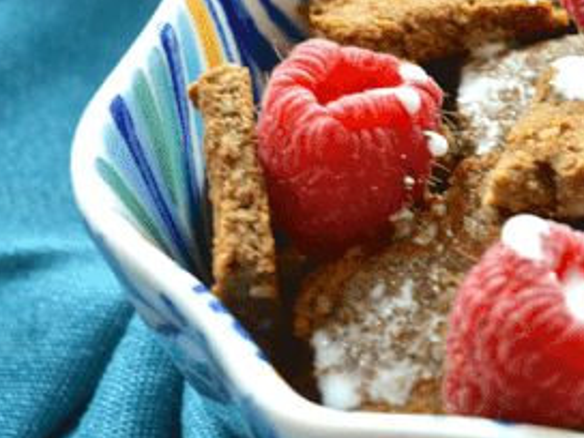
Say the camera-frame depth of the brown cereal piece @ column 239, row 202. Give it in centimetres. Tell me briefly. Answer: Its depth is about 24.5 cm.
